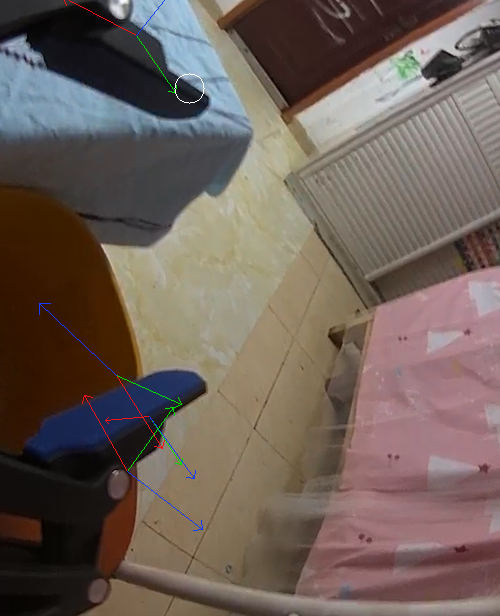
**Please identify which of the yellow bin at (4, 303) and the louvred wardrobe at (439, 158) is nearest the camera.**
yellow bin

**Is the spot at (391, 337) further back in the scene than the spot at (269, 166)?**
Nope

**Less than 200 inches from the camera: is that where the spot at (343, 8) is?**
Yep

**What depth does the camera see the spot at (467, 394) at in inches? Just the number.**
45.3

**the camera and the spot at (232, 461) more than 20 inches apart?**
Yep

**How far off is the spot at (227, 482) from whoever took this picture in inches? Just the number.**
44.9

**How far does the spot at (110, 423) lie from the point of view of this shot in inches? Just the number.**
3.4

